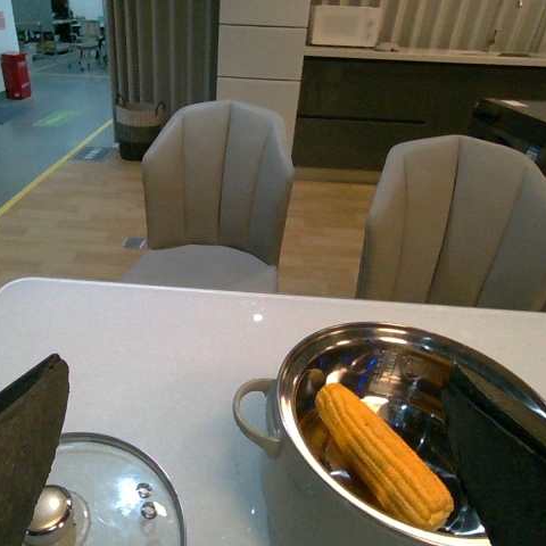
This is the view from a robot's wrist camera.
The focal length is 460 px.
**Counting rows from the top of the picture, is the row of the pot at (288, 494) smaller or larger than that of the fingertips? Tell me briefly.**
The row number is larger for the pot at (288, 494).

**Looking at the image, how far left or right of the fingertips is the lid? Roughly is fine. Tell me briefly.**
About 11 centimeters left.

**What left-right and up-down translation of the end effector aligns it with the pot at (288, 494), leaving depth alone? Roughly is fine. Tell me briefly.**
Roughly 5 centimeters right and 27 centimeters down.

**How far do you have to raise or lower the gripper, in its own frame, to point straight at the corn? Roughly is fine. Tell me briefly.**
Estimate: 25 centimeters down.

